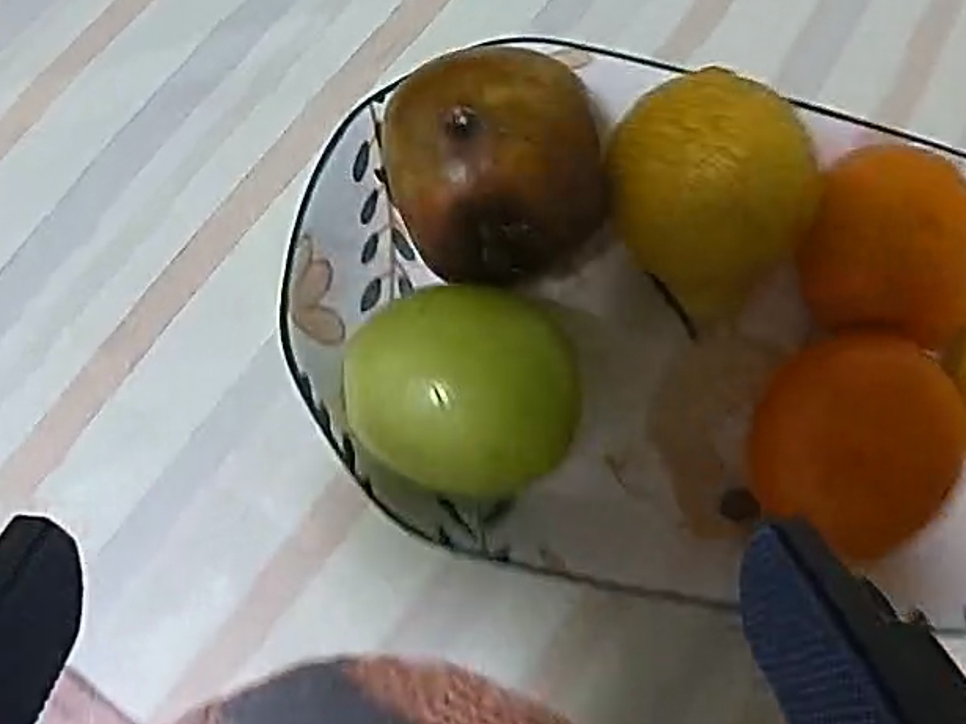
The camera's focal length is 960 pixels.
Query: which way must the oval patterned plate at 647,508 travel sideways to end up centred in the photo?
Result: left
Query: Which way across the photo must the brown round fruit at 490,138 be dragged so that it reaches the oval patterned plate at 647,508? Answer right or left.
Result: right
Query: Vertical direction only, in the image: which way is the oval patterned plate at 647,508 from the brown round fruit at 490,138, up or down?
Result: down
